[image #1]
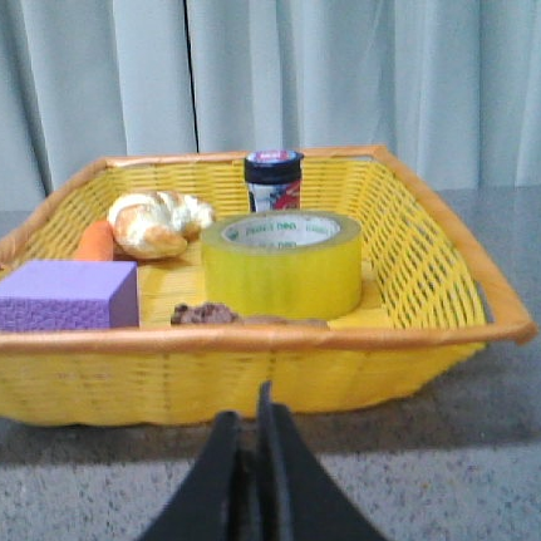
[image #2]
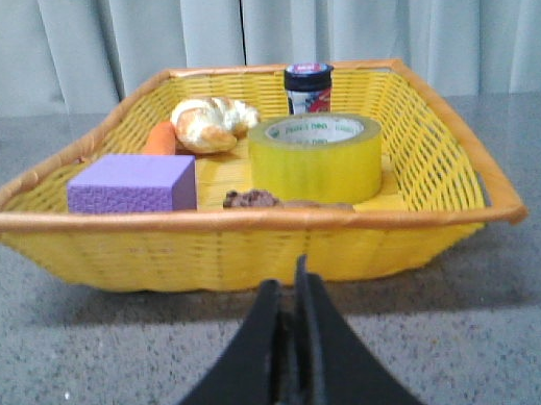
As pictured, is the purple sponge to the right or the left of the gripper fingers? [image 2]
Left.

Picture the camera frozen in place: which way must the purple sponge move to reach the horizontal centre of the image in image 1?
Right.

